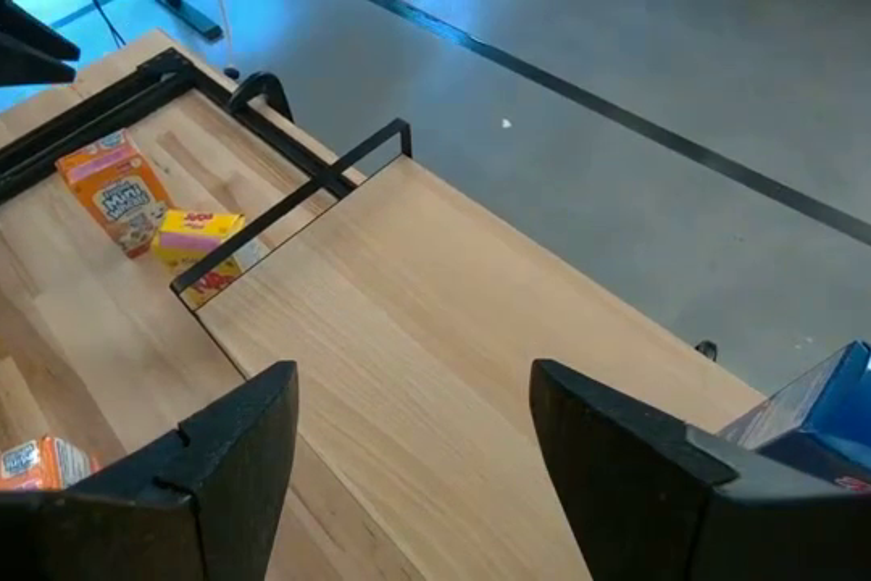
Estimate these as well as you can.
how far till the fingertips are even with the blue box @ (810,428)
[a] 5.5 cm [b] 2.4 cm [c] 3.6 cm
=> c
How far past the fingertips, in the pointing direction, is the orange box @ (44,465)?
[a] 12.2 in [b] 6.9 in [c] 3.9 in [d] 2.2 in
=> b
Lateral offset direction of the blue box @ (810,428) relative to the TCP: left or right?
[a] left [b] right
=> b
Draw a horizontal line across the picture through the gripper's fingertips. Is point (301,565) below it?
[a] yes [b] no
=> a
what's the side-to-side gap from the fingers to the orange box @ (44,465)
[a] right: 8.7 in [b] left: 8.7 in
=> b
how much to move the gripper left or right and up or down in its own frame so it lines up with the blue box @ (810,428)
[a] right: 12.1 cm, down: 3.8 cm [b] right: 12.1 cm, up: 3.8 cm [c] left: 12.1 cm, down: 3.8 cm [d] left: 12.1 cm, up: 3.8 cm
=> a
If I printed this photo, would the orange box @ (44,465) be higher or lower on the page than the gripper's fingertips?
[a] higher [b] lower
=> b
